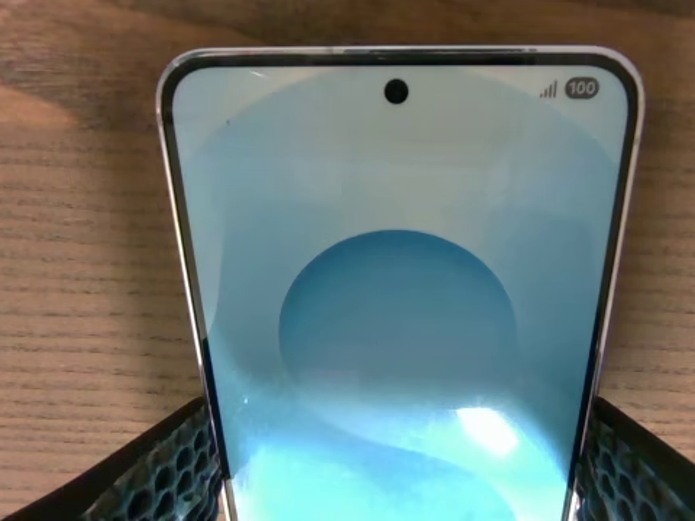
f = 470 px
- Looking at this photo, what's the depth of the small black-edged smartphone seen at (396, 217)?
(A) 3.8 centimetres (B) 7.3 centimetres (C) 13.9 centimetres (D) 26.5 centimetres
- B
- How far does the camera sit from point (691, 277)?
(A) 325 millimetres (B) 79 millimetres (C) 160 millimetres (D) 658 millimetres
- B
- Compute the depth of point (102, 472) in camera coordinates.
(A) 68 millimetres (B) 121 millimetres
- A
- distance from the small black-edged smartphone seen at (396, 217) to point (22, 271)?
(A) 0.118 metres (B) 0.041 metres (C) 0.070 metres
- C
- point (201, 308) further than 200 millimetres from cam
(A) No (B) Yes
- A
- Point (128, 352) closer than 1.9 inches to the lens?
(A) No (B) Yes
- A
